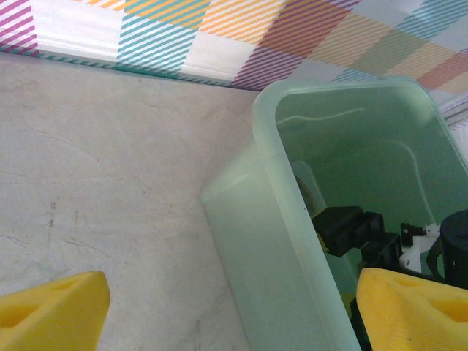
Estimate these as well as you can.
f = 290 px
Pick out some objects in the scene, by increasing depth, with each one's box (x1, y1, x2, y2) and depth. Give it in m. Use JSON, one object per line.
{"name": "green plastic bin", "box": [202, 78, 468, 351], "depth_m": 0.362}
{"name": "checkered striped cloth", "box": [0, 0, 468, 103], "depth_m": 0.391}

